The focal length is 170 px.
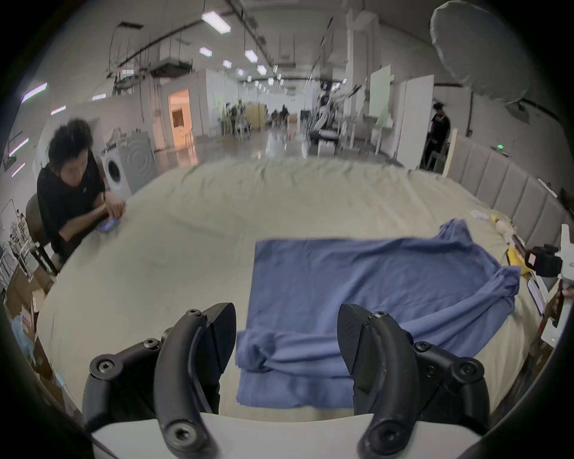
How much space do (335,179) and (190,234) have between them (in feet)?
1.786

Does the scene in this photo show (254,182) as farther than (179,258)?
Yes

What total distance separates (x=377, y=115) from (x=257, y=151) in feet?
9.581

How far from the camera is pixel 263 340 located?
194mm

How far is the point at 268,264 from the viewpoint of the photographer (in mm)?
300

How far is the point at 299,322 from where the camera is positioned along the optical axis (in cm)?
21.5

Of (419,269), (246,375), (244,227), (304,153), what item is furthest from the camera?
(304,153)

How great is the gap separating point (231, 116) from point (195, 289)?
6200 millimetres

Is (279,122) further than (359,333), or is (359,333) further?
(279,122)

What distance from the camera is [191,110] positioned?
188.78 inches

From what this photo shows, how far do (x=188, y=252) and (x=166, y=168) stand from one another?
4.058 meters

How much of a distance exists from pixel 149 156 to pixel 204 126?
4752mm

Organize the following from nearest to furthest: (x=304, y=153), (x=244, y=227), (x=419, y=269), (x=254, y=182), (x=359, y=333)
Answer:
(x=359, y=333) < (x=419, y=269) < (x=244, y=227) < (x=254, y=182) < (x=304, y=153)

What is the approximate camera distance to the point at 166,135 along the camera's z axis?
5.011 m

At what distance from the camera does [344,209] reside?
45.3 centimetres

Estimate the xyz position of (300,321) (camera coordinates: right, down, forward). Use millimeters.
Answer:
(18, 128, 216)

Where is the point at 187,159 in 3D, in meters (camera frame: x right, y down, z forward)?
(-2.470, -1.758, 3.524)

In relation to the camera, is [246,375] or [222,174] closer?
[246,375]

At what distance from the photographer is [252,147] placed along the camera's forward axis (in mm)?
3838

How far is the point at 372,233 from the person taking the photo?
371 mm

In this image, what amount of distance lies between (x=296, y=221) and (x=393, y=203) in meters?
0.346

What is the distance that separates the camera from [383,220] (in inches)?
16.34

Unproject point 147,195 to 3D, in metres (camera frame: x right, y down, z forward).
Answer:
(-0.630, -0.156, 0.587)
